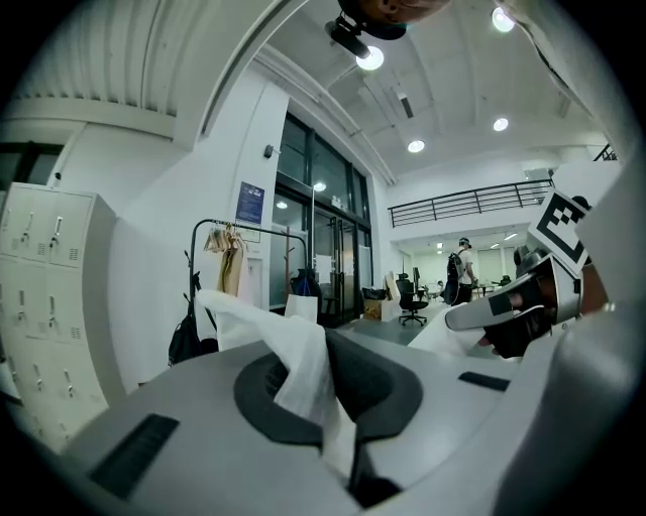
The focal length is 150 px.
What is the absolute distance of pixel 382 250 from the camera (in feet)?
14.899

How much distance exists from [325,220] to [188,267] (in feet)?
8.421

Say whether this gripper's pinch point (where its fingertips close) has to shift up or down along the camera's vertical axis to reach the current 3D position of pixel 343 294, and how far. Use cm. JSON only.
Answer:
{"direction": "down", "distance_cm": 85.7}

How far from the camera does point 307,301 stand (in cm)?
144.8

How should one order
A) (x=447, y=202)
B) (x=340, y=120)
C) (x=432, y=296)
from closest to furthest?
(x=340, y=120) → (x=447, y=202) → (x=432, y=296)

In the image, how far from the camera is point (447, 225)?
4101 millimetres

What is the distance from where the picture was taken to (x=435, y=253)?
5.731 metres

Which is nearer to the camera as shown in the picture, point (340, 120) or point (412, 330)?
point (412, 330)

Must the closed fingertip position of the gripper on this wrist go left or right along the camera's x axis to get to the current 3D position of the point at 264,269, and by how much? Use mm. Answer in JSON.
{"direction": "left", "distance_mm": 656}

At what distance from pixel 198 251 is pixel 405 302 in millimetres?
3979

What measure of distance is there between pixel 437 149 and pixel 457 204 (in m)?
1.957

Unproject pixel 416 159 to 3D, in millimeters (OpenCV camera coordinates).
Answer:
(3409, -3405, 4432)

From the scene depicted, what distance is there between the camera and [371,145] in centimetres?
370.3

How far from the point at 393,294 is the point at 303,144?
439.0cm

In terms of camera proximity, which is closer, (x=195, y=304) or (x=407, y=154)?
(x=195, y=304)

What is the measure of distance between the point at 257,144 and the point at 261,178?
0.527m

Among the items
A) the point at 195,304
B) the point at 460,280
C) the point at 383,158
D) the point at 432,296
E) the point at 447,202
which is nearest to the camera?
the point at 195,304

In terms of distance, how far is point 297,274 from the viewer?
8.187 ft

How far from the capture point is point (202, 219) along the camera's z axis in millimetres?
1219

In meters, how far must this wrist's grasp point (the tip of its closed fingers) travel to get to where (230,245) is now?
1.024

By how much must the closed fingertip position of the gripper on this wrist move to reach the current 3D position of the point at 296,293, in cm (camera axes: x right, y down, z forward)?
(-27.4, 36.8, 147.6)

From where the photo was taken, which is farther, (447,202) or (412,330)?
(447,202)

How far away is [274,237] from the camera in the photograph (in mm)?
2232

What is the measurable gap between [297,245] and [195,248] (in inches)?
62.24

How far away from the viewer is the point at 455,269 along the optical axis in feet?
7.072

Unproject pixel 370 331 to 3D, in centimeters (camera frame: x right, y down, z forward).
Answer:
(102.0, 158.0, 285.6)

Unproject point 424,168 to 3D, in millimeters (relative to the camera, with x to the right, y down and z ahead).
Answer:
(3959, -3295, 4747)
